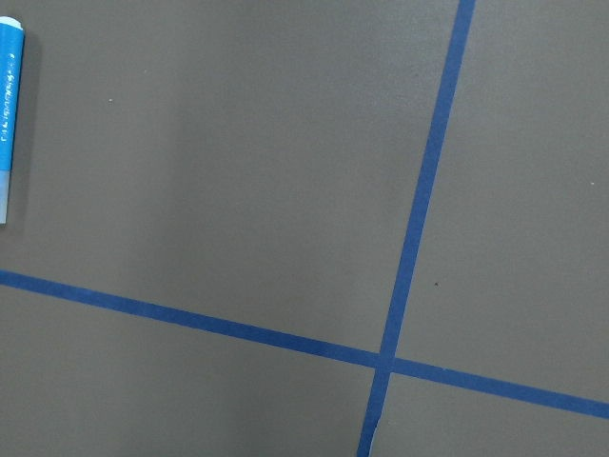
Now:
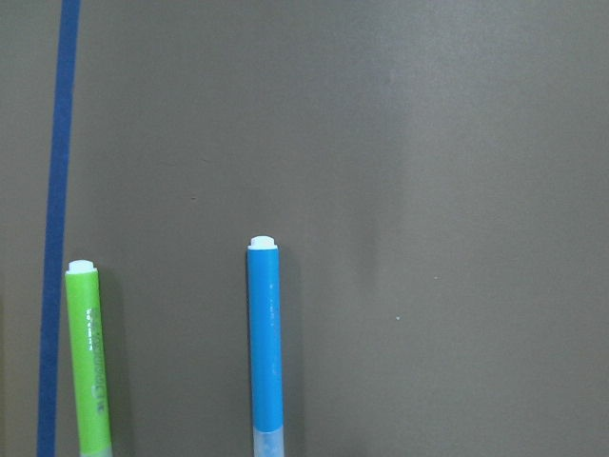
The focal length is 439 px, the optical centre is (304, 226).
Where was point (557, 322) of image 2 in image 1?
[237, 118]
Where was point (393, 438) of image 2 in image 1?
[98, 196]
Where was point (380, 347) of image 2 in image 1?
[96, 123]
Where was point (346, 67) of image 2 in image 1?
out of view
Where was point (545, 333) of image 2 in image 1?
[226, 126]
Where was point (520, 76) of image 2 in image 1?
out of view
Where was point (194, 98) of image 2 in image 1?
out of view
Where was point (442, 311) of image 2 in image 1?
[147, 99]
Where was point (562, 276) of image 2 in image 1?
[245, 81]
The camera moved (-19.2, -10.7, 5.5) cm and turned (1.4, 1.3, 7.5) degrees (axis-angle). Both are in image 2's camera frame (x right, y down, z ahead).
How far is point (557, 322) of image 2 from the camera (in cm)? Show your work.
In image 1: (237, 118)
Lens distortion: small
Corrected for the turn = (237, 118) rotated by (-1.4, -1.3, -7.5) degrees = (214, 139)
Shift in x = 214 - 557 = -343 px
Pixels from centre = 214 - 304 = -90 px
Depth = (focal length * move right - pixels from centre * move ahead) / shift = (439 * (-19.2) - (-90) * 5.5) / (-343) = (-8428.8 - (-495)) / (-343) = -7933.8 / (-343) = 23.1 cm
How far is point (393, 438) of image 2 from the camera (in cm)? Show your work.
In image 1: (98, 196)
Lens distortion: small
Corrected for the turn = (98, 196) rotated by (-1.4, -1.3, -7.5) degrees = (84, 235)
Shift in x = 84 - 393 = -309 px
Pixels from centre = 84 - 304 = -220 px
Depth = (focal length * move right - pixels from centre * move ahead) / shift = (439 * (-19.2) - (-220) * 5.5) / (-309) = (-8428.8 - (-1210)) / (-309) = -7218.8 / (-309) = 23.4 cm
